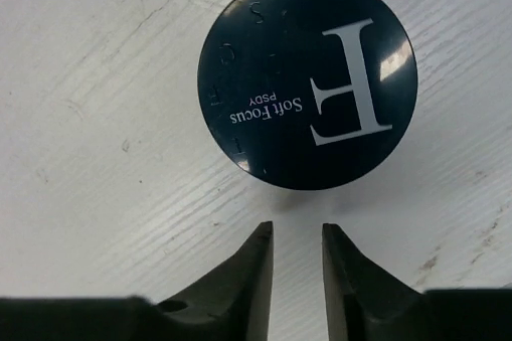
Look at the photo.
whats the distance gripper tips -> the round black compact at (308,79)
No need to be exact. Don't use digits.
Six centimetres.
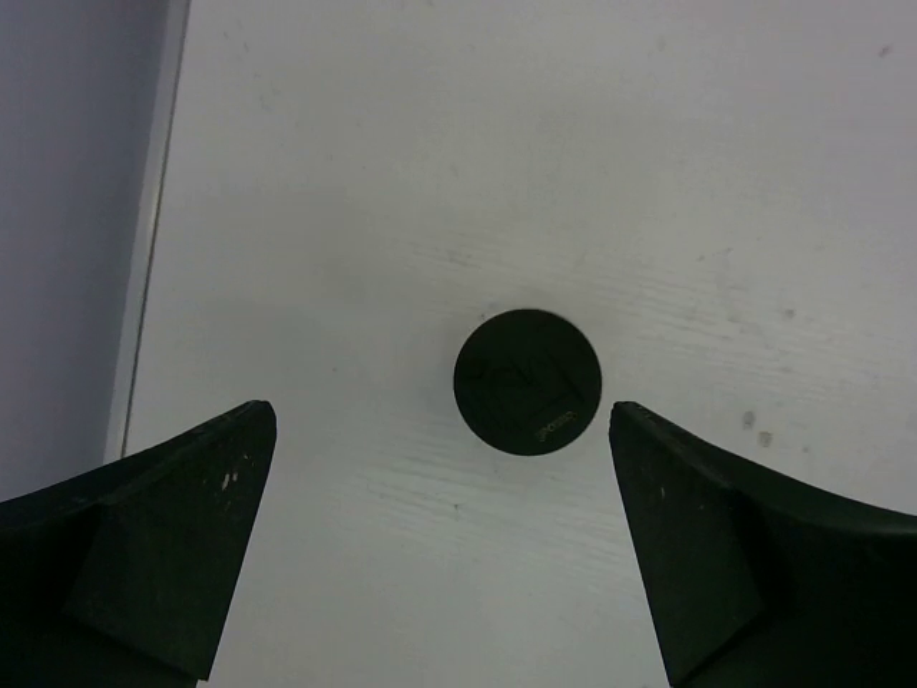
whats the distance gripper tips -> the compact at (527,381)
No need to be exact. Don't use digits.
Seven centimetres.
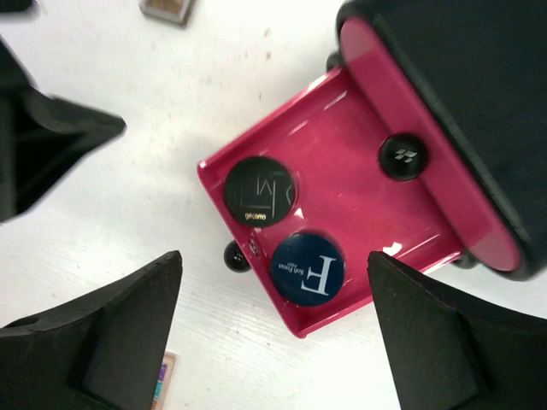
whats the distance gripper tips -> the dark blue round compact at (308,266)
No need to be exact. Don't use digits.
Fourteen centimetres.
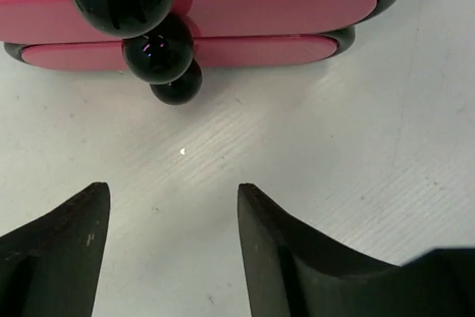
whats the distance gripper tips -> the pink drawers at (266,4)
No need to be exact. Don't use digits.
Eight centimetres.
